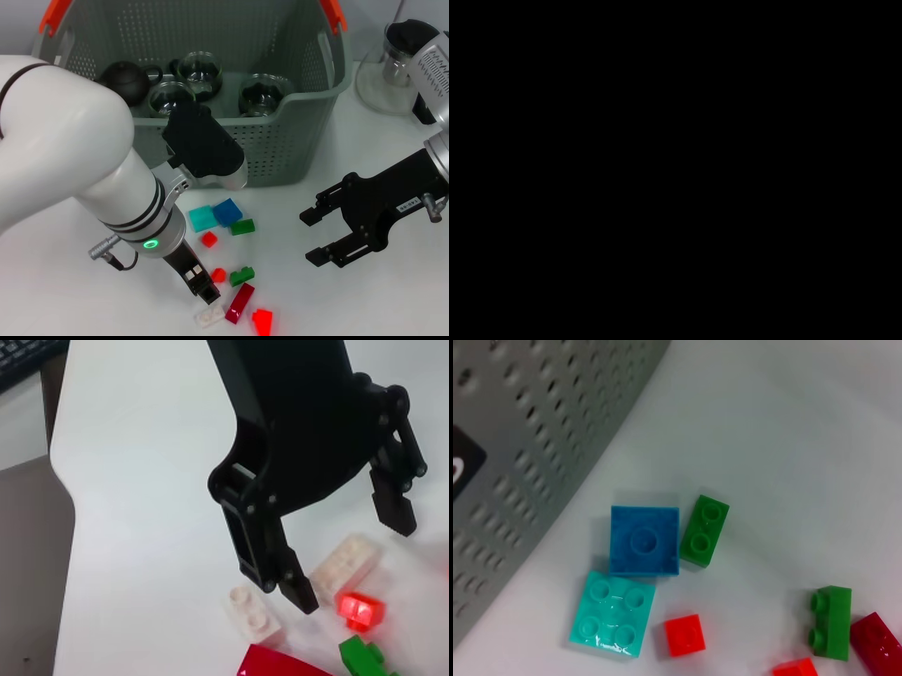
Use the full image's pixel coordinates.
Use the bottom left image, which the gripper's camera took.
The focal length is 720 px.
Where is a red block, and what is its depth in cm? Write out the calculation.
Position in the image: (361, 611)
Edge pixels: (335, 603), (381, 621)
Apparent size = √((381 − 335)² + (621 − 603)²) = 49 px
Real size ≈ 2.1 cm
Depth = focal length × real size / apparent size = 720 × 2.1 / 49 = 30.9 cm
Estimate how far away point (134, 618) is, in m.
0.350
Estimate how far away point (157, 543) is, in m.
0.378
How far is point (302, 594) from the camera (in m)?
0.289
